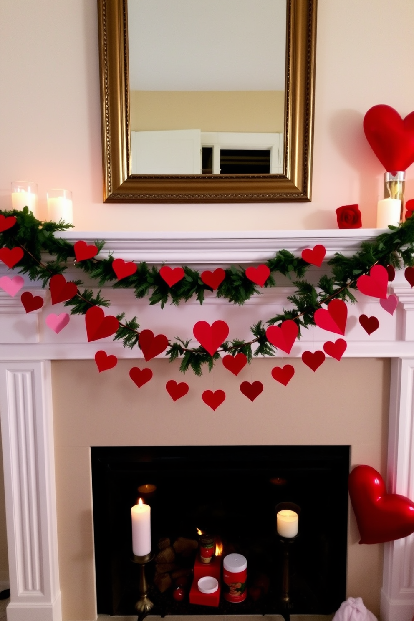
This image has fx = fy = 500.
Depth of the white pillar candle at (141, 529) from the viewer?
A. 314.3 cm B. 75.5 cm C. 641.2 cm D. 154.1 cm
D
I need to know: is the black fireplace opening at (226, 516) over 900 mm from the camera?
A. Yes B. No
A
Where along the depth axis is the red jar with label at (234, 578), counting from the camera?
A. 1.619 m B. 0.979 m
A
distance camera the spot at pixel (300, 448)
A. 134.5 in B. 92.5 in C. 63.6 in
C
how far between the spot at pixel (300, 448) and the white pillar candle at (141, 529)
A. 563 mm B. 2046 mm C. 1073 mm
A
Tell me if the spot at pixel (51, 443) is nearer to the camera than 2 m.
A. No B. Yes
B
